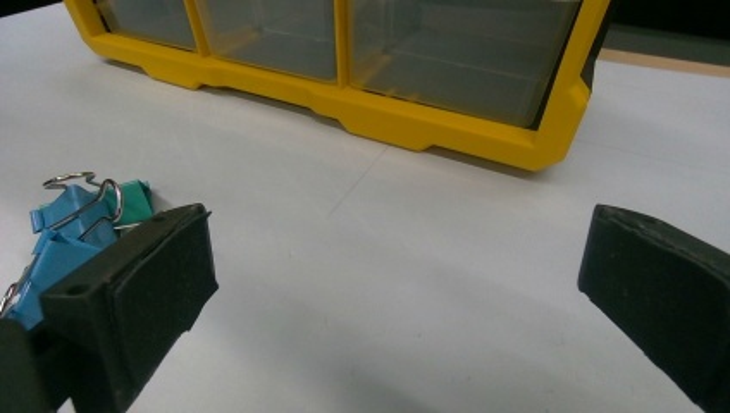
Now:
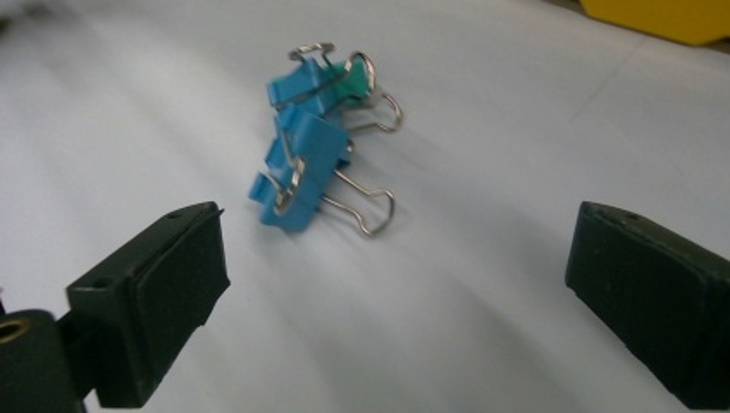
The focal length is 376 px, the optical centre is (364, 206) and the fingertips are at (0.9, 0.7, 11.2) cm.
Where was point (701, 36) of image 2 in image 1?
[419, 145]
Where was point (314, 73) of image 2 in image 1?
[76, 198]
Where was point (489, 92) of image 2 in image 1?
[266, 197]
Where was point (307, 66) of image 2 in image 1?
[69, 192]
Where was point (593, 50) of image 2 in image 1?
[350, 158]
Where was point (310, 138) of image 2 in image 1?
[49, 261]
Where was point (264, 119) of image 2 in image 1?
[31, 244]
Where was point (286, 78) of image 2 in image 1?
[50, 205]
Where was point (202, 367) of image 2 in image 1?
out of view
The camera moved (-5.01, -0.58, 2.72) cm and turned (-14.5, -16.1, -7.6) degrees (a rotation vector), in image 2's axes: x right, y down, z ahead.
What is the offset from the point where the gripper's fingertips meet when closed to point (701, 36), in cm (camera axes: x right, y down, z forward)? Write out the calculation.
Match in image 1: (419, 145)
Lens distortion: small
With the camera's turn undone = (419, 145) rotated by (14.5, 16.1, 7.6) degrees = (561, 47)
Disparity in x = 561 - 701 = -140 px
Pixels from centre = 561 - 364 = 197 px
Depth = (focal length * move right - pixels from centre * move ahead) / disparity = (376 * (-5.01) - 197 * 2.72) / (-140) = (-1883.76 - 535.84) / (-140) = -2419.6 / (-140) = 17.3 cm
Right of the camera = (x - centre x) * depth / focal length = (701 - 364) * 17.3 / 376 = 15.5 cm
Down from the camera = (y - centre y) * depth / focal length = (36 - 206) * 17.3 / 376 = -7.8 cm
From the fingertips = (right, down, depth) - fingertips = (15.5, -7.8, 17.3) - (0.9, 0.7, 11.2) = (14.6, -8.5, 6.1) cm
Between the fingers? no
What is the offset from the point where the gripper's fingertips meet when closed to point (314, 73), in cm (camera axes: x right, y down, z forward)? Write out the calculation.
Match in image 1: (76, 198)
Lens distortion: small
With the camera's turn undone = (76, 198) rotated by (14.5, 16.1, 7.6) degrees = (217, 80)
Disparity in x = 217 - 314 = -97 px
Pixels from centre = 217 - 364 = -147 px
Depth = (focal length * move right - pixels from centre * move ahead) / disparity = (376 * (-5.01) - (-147) * 2.72) / (-97) = (-1883.76 - (-399.84)) / (-97) = -1483.92 / (-97) = 15.3 cm
Right of the camera = (x - centre x) * depth / focal length = (314 - 364) * 15.3 / 376 = -2.0 cm
Down from the camera = (y - centre y) * depth / focal length = (73 - 206) * 15.3 / 376 = -5.4 cm
From the fingertips = (right, down, depth) - fingertips = (-2.0, -5.4, 15.3) - (0.9, 0.7, 11.2) = (-2.9, -6.1, 4.1) cm
Between the fingers? no
